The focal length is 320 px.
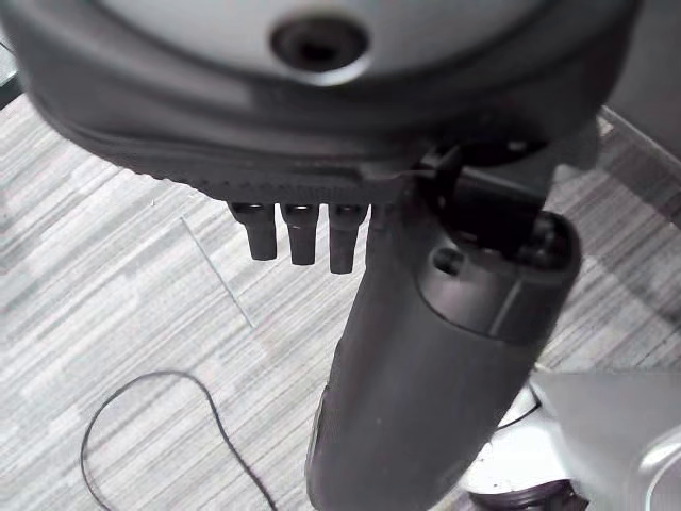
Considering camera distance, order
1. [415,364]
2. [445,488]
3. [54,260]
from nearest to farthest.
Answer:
[415,364]
[445,488]
[54,260]

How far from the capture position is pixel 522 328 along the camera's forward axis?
0.070m

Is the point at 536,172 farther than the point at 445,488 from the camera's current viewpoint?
No

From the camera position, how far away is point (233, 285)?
68.7 centimetres

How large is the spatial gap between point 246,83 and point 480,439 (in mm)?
100

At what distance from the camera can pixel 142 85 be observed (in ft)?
0.154

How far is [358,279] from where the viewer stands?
0.638 metres

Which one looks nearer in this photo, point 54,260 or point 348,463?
point 348,463

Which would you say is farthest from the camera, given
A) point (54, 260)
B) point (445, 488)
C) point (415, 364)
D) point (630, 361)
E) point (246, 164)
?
point (54, 260)

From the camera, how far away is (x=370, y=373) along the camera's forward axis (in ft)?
0.304

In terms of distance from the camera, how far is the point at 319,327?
0.626 metres

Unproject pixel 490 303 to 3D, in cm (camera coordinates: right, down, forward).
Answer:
(3.2, 0.8, 6.8)

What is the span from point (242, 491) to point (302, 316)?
1.074ft

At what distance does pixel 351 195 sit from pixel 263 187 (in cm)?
2.3

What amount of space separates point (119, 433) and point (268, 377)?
0.333m

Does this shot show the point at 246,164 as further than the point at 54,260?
No

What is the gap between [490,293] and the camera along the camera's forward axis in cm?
6.7

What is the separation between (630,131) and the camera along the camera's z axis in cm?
37.6

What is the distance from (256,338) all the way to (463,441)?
601mm

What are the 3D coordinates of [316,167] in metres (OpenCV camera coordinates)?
(-0.005, -0.019, 0.060)

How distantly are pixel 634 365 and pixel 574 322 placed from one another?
10.8 centimetres

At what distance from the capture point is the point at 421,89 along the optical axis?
0.048 metres

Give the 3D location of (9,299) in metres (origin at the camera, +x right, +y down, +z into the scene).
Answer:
(-0.834, 0.082, 0.796)
